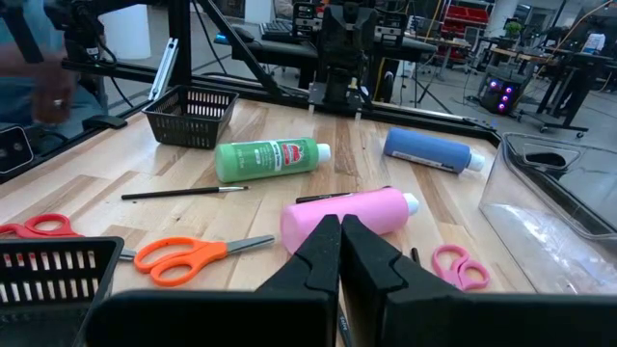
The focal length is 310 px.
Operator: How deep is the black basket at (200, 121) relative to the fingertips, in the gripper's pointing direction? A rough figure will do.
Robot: The black basket at (200, 121) is 34 cm ahead.
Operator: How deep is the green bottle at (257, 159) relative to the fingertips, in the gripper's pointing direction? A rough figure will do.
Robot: The green bottle at (257, 159) is 28 cm ahead.
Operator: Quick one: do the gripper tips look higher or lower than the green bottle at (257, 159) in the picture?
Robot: In the picture, the gripper tips appear lower than the green bottle at (257, 159).
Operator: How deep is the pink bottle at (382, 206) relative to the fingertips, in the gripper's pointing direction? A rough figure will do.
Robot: The pink bottle at (382, 206) is 20 cm ahead.
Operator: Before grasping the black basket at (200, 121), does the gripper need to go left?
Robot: yes
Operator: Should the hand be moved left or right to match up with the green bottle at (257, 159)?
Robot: I'd say left.
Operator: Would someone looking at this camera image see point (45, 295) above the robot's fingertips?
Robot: No.
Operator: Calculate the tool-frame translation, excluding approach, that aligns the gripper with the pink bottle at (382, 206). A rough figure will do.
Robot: To line the gripper up with the pink bottle at (382, 206) in its own frame, it should move 7 cm right and 9 cm down.
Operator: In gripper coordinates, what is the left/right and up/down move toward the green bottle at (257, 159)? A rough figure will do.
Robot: The sideways and vertical offset from the gripper's axis to the green bottle at (257, 159) is 8 cm left and 7 cm down.
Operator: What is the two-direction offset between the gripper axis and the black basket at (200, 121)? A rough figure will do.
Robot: The gripper should go 16 cm left and 3 cm down.
